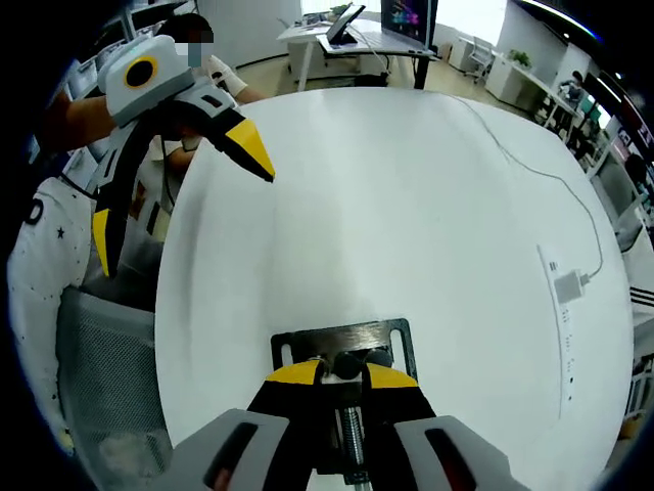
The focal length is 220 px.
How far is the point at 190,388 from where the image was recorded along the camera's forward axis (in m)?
0.177

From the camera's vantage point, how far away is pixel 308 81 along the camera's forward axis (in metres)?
1.879

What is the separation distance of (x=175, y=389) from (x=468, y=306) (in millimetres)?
365

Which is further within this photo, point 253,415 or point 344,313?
point 344,313

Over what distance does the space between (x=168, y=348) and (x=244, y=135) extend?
0.848 feet

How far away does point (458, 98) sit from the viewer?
38.6 centimetres

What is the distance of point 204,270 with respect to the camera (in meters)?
0.232

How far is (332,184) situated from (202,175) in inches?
8.91

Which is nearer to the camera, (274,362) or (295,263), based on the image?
(274,362)

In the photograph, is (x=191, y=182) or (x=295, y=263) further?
(x=191, y=182)

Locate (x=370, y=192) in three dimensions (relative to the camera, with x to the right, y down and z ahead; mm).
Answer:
(42, -84, 265)

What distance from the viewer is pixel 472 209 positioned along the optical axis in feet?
0.834

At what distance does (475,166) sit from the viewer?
11.30 inches

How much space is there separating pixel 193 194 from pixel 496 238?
0.454 meters

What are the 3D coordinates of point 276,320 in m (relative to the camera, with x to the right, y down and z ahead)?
(-0.062, 0.063, 0.210)

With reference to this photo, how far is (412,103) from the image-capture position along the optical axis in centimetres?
35.9

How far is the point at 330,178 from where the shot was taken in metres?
0.276
